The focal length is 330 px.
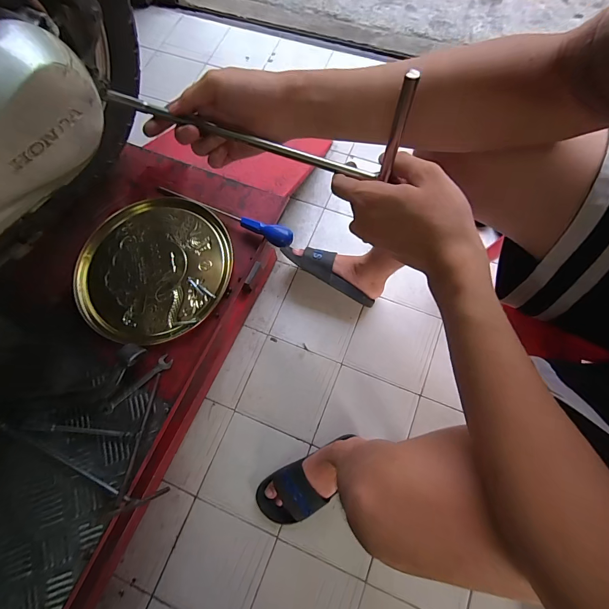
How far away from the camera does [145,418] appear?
0.488 m

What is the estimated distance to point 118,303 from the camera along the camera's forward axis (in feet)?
1.803

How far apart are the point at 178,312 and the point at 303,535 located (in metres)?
0.553

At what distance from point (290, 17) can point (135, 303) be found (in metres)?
1.338

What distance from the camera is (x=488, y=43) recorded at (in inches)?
11.32

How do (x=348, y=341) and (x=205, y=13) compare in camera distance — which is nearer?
(x=348, y=341)

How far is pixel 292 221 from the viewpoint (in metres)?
0.958

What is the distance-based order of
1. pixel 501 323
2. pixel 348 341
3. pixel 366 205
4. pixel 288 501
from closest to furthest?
pixel 501 323
pixel 366 205
pixel 288 501
pixel 348 341

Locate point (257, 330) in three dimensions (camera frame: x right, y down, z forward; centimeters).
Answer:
(-12.0, 6.6, 86.3)

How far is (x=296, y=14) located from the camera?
1303 mm

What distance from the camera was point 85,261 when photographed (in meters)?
0.581

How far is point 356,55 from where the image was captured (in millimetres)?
1172

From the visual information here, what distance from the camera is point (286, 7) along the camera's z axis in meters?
1.321

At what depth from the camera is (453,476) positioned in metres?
0.259

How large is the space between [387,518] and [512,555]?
0.084m

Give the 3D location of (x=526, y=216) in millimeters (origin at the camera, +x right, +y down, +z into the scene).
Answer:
(266, -106, 401)

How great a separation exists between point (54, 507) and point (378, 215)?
1.866ft

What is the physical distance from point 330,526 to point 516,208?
706 mm

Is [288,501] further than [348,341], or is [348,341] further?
[348,341]

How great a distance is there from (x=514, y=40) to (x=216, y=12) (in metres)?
1.456

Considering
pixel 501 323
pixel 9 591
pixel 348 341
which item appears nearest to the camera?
pixel 501 323

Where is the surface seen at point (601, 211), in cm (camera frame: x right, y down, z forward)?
(30.0, -9.4, 33.8)

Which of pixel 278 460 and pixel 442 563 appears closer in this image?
pixel 442 563
